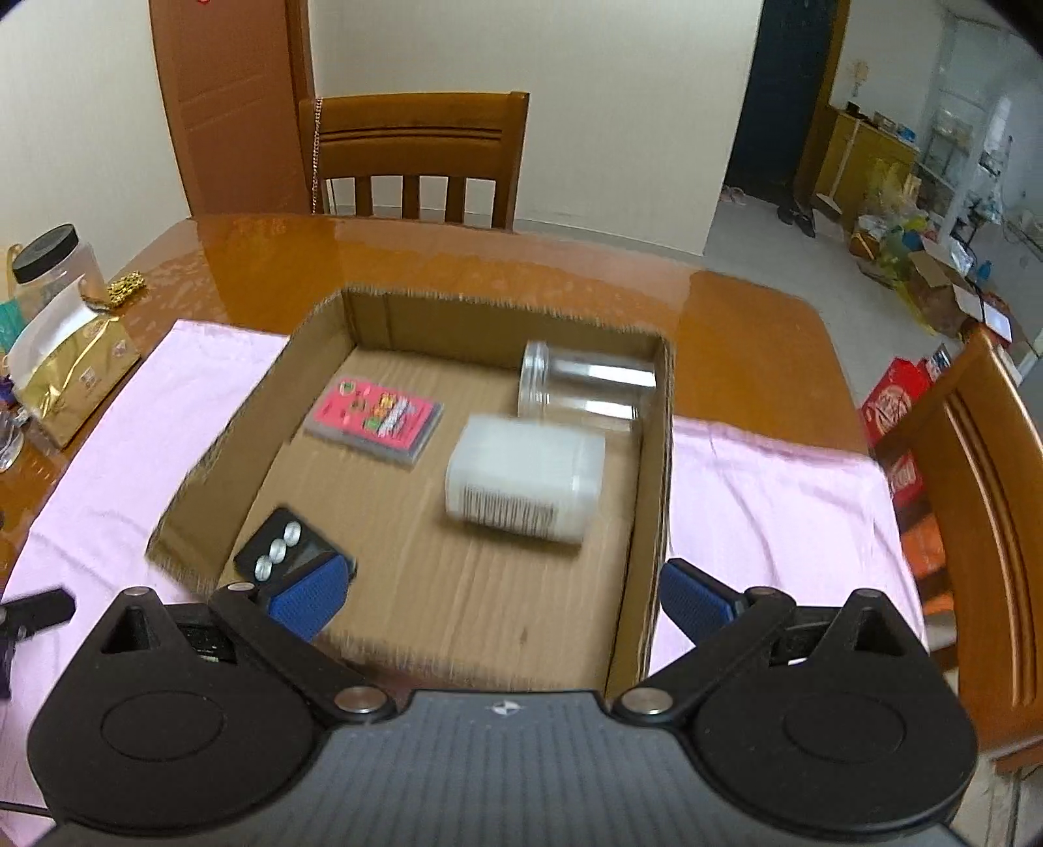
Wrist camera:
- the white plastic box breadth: 3.2 inches.
